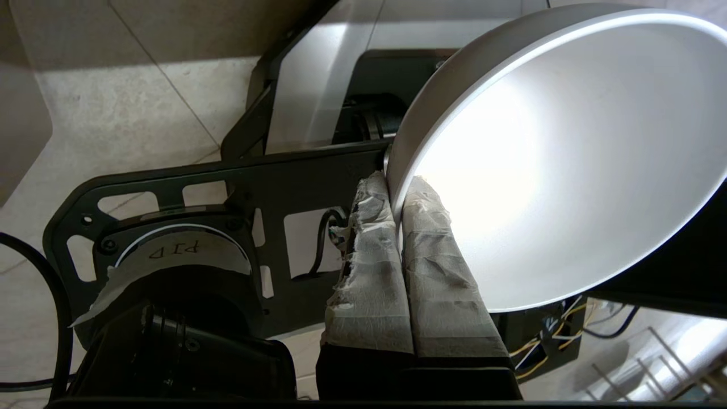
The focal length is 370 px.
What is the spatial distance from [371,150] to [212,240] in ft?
0.47

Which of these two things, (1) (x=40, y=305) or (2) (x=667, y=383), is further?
(2) (x=667, y=383)

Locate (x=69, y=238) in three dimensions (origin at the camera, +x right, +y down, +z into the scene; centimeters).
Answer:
(-20.1, 1.9, 25.3)

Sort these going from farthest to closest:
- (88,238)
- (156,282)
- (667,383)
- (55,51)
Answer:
(667,383) > (55,51) > (88,238) > (156,282)

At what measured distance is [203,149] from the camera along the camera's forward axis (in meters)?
0.68

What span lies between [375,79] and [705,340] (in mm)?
3291

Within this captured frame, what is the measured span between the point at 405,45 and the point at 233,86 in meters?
0.33

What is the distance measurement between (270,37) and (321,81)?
0.25m

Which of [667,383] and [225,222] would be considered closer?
[225,222]

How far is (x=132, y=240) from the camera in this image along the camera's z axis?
24.4 cm

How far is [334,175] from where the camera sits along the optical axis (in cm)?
30.1

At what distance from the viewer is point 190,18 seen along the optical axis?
56.6cm

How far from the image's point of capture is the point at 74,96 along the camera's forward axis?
56.6cm

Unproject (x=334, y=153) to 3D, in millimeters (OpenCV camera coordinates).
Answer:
(-22, -46, 297)

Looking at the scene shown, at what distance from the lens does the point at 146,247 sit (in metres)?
0.22

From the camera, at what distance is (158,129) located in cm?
63.5

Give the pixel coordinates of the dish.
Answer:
(568, 159)

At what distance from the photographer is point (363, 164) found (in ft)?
1.00
